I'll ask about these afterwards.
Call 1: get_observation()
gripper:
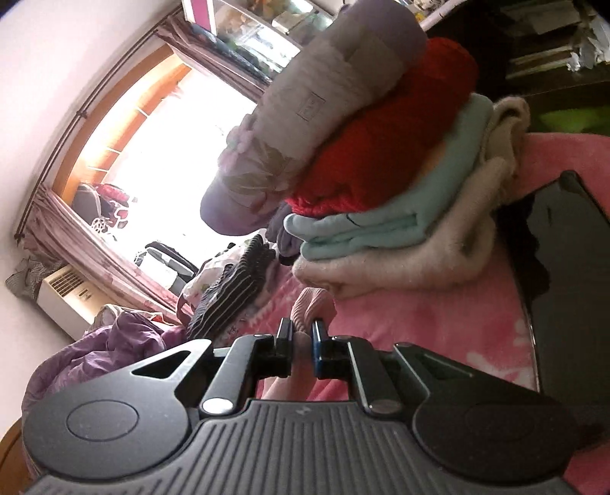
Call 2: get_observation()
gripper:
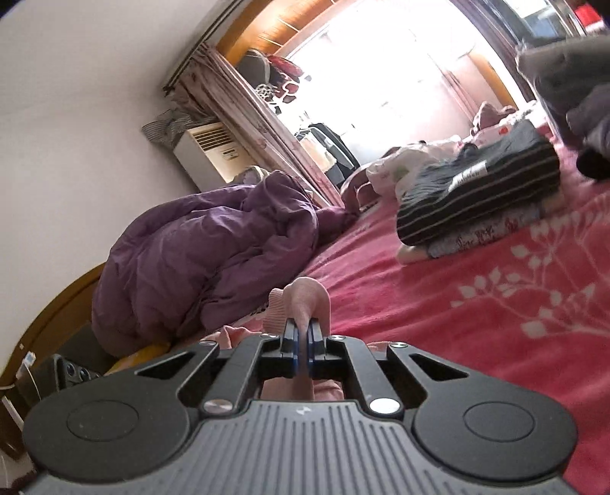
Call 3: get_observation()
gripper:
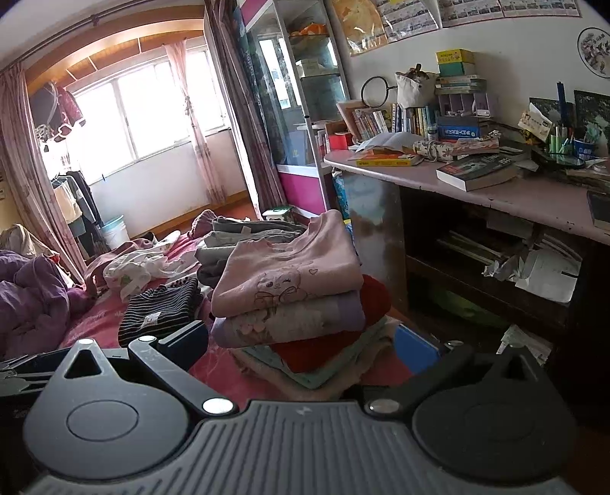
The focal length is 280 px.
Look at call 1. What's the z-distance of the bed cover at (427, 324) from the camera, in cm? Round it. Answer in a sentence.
The camera depth at the bed cover at (427, 324) is 16 centimeters.

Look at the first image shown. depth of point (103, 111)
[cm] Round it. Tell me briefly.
Along the camera's viewing axis, point (103, 111) is 179 centimeters out.

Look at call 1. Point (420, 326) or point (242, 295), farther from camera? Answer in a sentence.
Of the two, point (420, 326) and point (242, 295), the farther is point (242, 295).

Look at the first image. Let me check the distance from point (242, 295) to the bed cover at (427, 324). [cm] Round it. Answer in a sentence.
The distance separating point (242, 295) and the bed cover at (427, 324) is roughly 30 centimeters.

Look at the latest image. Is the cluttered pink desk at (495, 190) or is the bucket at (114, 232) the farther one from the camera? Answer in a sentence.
Seen from the camera, of the cluttered pink desk at (495, 190) and the bucket at (114, 232) the further one is the bucket.

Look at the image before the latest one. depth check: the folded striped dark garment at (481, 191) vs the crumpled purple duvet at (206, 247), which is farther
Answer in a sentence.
Measured from the camera, the farther of the folded striped dark garment at (481, 191) and the crumpled purple duvet at (206, 247) is the crumpled purple duvet.

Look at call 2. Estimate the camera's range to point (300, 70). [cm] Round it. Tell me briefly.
In camera coordinates, point (300, 70) has a depth of 261 centimeters.

